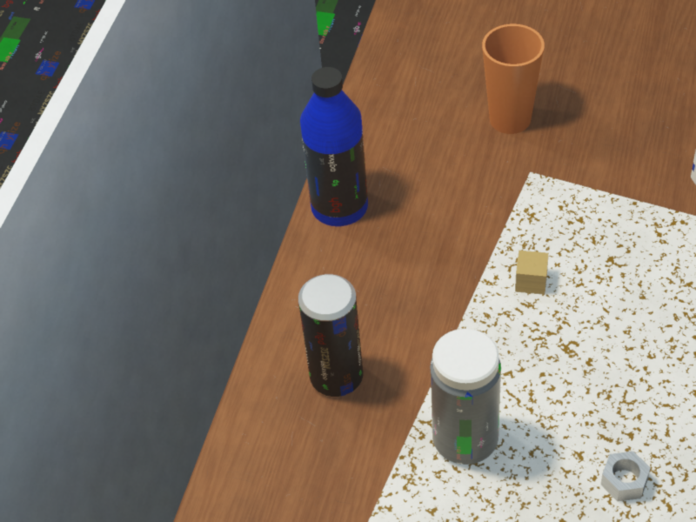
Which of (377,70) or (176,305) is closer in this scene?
(377,70)

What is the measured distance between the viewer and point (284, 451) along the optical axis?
1348 mm

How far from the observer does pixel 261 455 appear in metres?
1.347

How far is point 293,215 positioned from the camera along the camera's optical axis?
153.4 cm

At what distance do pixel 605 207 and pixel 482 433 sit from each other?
349mm

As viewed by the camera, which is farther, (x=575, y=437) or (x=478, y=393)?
(x=575, y=437)

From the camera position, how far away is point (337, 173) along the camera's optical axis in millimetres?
1455

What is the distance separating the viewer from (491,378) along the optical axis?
48.31 inches

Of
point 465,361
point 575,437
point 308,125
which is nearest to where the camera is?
point 465,361

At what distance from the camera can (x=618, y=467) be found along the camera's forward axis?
1.304 meters

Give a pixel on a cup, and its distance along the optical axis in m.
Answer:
(511, 79), 1.514 m

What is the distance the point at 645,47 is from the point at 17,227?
76.4 cm

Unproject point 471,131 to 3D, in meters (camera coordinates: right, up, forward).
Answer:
(0.140, 0.146, 1.596)

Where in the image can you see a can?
(331,335)

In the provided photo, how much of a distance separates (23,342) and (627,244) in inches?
24.73

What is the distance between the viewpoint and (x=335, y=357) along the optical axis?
52.19 inches

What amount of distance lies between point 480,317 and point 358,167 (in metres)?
0.200

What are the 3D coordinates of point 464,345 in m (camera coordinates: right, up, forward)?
(0.102, -0.074, 1.238)

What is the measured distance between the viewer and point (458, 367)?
1224 mm
